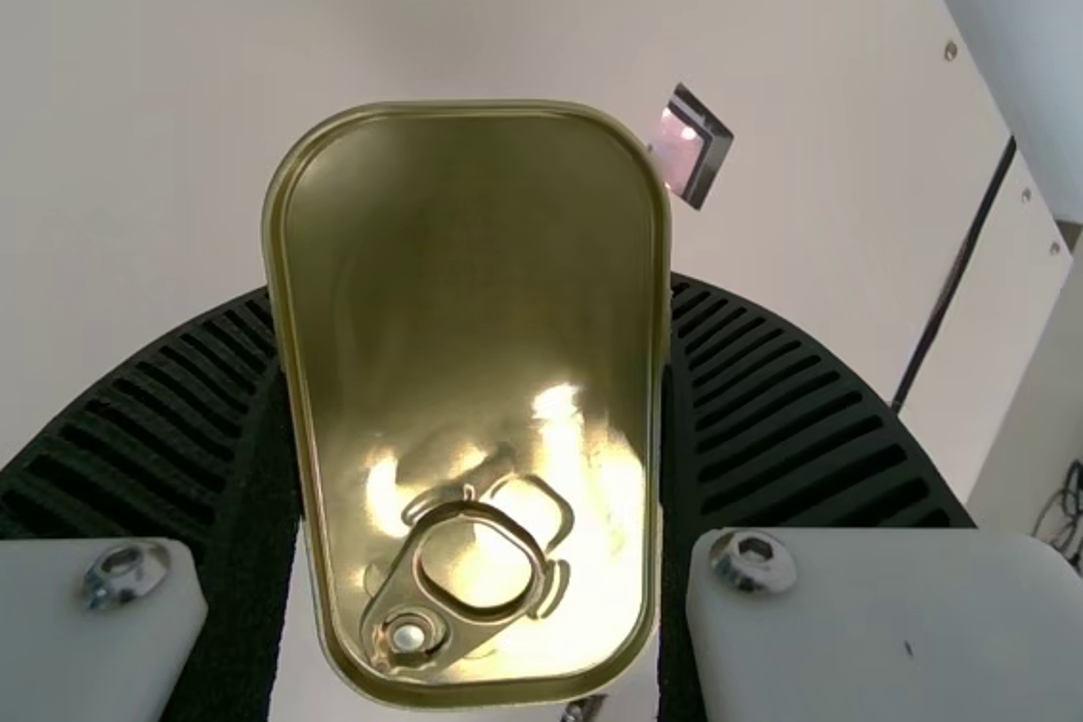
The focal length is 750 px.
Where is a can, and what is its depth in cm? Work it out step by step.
Location: (467, 254)
Edges: (464, 103), (473, 704)
Apparent span = sqrt((473 - 464)^2 + (704 - 103)^2) = 601 px
Real span: about 9.1 cm
Depth = focal length * real span / apparent span = 750 * 9.1 / 601 = 11.4 cm
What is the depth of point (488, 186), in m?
0.104
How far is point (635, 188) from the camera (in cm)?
10.5
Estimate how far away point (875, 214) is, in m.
0.563
